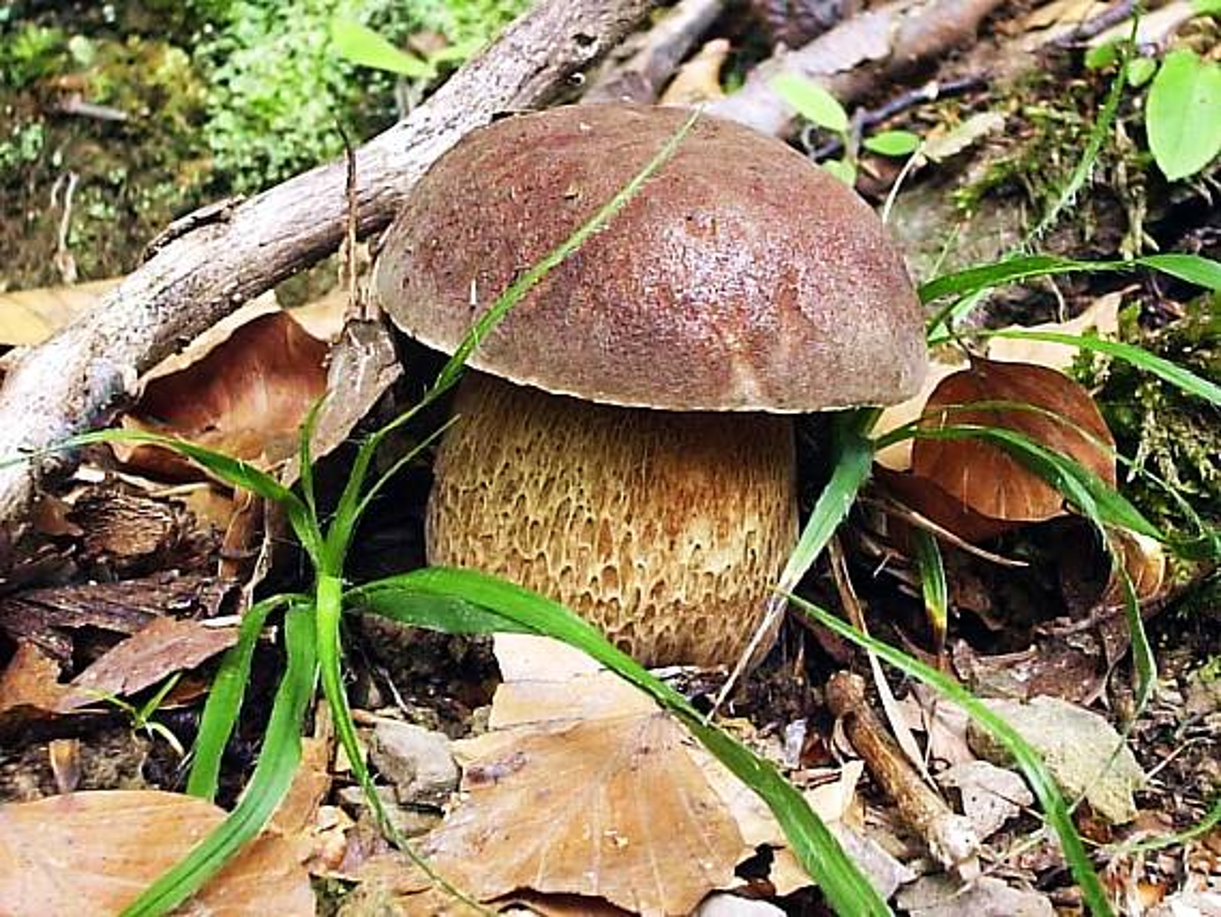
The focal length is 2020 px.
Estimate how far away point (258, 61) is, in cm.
54.5
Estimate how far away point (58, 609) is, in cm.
36.5
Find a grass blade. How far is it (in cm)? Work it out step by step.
Position in the image: (472, 343)
Edge pixels: (322, 570), (695, 112)
Apparent span = sqrt((695 - 322)**2 + (570 - 112)**2) = 591 px
True span ~ 10.3 cm
Depth = focal length * true span / apparent span = 2020 * 10.3 / 591 = 35.2 cm
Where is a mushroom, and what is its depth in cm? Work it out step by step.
Position in the image: (645, 361)
Edge pixels: (641, 108), (645, 660)
Apparent span = sqrt((645 - 641)**2 + (660 - 108)**2) = 552 px
True span ~ 9.9 cm
Depth = focal length * true span / apparent span = 2020 * 9.9 / 552 = 36.2 cm
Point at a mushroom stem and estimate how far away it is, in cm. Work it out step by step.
Position in the image: (622, 515)
Edge pixels: (438, 459), (785, 558)
Apparent span = sqrt((785 - 438)**2 + (558 - 459)**2) = 361 px
True span ~ 6.7 cm
Depth = focal length * true span / apparent span = 2020 * 6.7 / 361 = 37.5 cm
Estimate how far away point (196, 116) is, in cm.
53.7
